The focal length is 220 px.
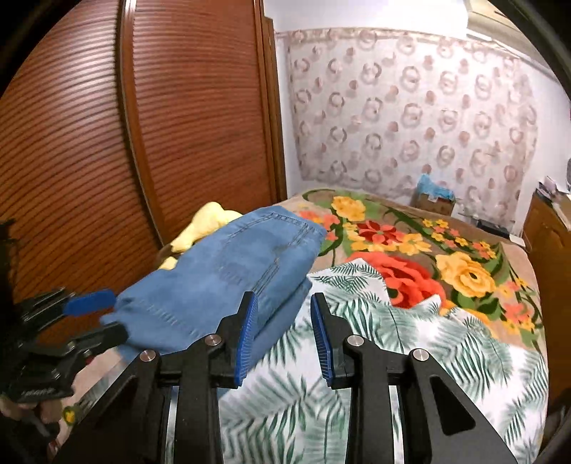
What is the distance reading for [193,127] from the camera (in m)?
0.68

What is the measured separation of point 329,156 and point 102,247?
1700 millimetres

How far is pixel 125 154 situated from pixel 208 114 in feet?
1.11

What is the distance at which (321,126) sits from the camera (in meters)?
1.68

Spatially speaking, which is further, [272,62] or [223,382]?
[272,62]

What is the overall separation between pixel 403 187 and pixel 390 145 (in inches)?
12.94

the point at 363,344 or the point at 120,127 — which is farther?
the point at 120,127

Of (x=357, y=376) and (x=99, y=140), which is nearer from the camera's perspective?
(x=357, y=376)

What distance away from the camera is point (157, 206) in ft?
2.12

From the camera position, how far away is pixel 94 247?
0.49 m

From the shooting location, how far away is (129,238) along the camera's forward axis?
1.933 ft

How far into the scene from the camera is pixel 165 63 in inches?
19.45

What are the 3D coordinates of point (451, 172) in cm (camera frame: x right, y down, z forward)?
(124.7, -46.2, 122.2)

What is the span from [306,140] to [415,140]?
0.91 metres

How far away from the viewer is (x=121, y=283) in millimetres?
585

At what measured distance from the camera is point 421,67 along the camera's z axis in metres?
1.01

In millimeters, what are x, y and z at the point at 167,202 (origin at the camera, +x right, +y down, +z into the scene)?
(-348, -115, 675)

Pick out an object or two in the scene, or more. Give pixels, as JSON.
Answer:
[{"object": "floral blanket", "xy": [428, 257]}]
